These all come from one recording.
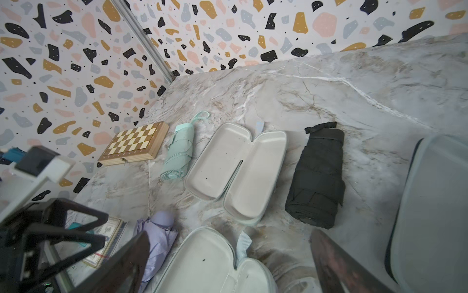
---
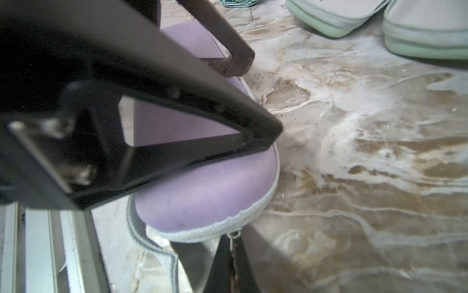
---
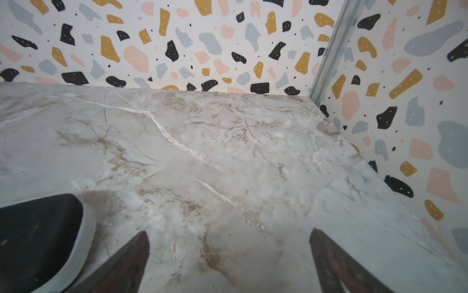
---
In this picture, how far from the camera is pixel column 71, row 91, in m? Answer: 0.39
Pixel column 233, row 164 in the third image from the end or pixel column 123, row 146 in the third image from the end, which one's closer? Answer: pixel column 233, row 164 in the third image from the end
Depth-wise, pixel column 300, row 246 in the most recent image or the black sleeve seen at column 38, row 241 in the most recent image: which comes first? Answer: black sleeve seen at column 38, row 241 in the most recent image
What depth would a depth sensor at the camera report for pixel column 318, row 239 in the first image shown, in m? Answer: 0.09
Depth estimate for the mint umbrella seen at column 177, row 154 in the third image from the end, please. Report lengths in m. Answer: 0.40
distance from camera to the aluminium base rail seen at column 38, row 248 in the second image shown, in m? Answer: 0.13
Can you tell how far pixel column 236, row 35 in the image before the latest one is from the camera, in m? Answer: 0.10
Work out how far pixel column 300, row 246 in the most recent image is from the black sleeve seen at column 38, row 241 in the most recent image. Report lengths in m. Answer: 0.24
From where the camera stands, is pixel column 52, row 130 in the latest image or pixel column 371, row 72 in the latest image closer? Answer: pixel column 52, row 130 in the latest image
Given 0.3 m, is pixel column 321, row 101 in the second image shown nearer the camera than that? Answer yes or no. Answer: Yes.
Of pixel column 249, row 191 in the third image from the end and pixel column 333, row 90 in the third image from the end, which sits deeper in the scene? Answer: pixel column 333, row 90 in the third image from the end
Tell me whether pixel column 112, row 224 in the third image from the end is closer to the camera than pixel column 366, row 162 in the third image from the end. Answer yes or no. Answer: No.
